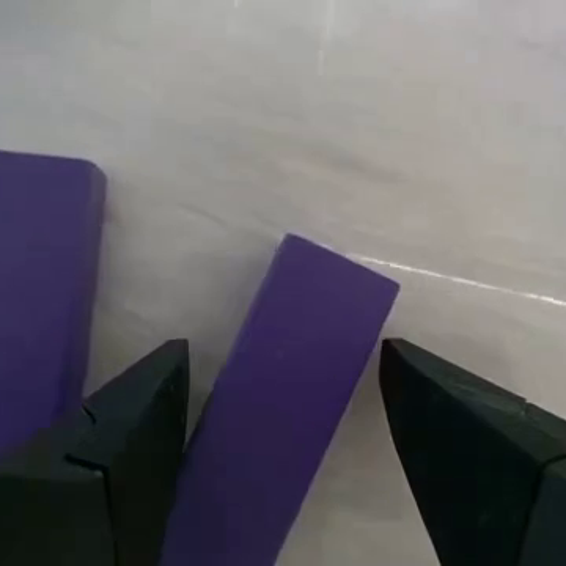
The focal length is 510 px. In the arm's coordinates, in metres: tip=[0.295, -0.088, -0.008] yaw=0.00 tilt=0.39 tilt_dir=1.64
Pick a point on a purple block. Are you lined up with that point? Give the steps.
Purple block: at (302, 351)
Where the gripper would land: (298, 364)
Gap right in the picture ≈ 0.000 m
Gap up in the picture ≈ 0.004 m
Picture right, in the arm's axes = (cos(yaw), sin(yaw)) = (cos(0.00), sin(0.00)) = (1.000, 0.000)
Picture up, in the arm's axes = (-sin(yaw), cos(yaw)) = (0.000, 1.000)
Move = gap right * picture right + gap up * picture up = 0.000 * (1.000, 0.000) + 0.004 * (0.000, 1.000) = (0.000, 0.004) m
New position = tip + move = (0.295, -0.088) + (0.000, 0.004) = (0.295, -0.084) m
Distance to move = sqrt(0.000^2 + 0.004^2) = 0.004 m
Lined up (within 0.02 m)? 0.004 < 0.02, so yes
